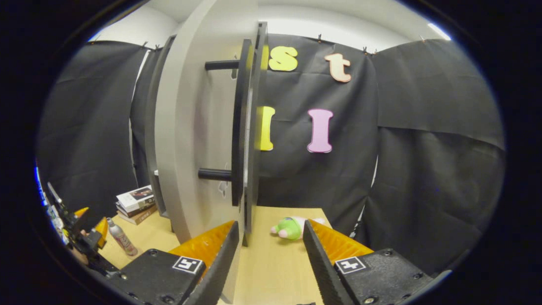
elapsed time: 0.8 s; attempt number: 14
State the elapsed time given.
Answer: The elapsed time is 0.8 s.
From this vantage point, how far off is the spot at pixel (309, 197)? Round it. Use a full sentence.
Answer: From where the picture was taken, the spot at pixel (309, 197) is about 80 centimetres away.
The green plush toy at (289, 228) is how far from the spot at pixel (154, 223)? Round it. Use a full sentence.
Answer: Between the spot at pixel (154, 223) and the green plush toy at (289, 228), the distance is 59 centimetres.
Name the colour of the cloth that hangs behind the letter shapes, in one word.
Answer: Black
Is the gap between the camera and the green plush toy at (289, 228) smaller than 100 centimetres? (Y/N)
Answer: Y.
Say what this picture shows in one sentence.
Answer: It shows a gripper's view of a wooden work surface with an upright light-grey panel, surrounded by dark curtains decorated with letter shapes.
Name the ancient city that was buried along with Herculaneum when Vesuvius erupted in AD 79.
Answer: Pompeii
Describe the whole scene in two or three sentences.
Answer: A wide fisheye view shows a gripper with orange and black fingers over a pale wooden surface, with a tall light-grey panel with black fittings standing in the middle. Black cloth hangs behind it with colourful letter shapes attached. A soft green and white object lies on the surface, and a bottle and some stacked items sit to the left.
